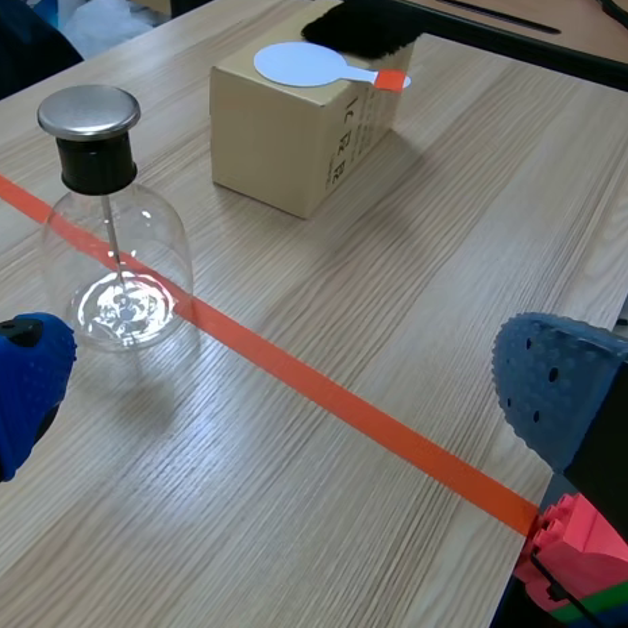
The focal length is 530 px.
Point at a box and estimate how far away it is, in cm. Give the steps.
Pixel: (288, 142)
Endpoints: (212, 173), (351, 81)
Apparent span = sqrt((351 - 212)**2 + (173 - 81)**2) = 167 px
True span ~ 13.5 cm
Depth = focal length * true span / apparent span = 530 * 13.5 / 167 = 42.8 cm
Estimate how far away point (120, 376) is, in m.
0.338
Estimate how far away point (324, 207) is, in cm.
44.4
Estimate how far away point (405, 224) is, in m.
0.432
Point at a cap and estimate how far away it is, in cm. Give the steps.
Pixel: (91, 118)
Endpoints: (89, 85), (89, 193)
Apparent span = 193 - 85 = 108 px
True span ~ 5.3 cm
Depth = focal length * true span / apparent span = 530 * 5.3 / 108 = 26.0 cm
